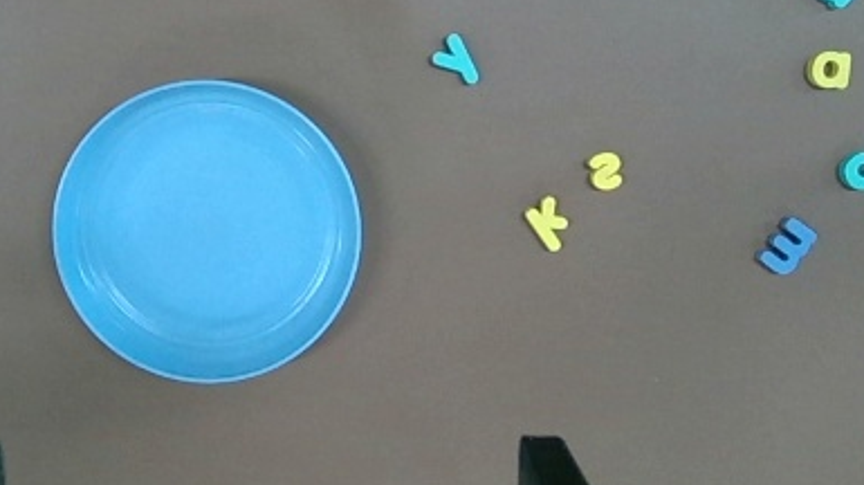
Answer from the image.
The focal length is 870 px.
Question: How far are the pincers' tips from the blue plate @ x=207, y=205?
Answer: 16.5 in

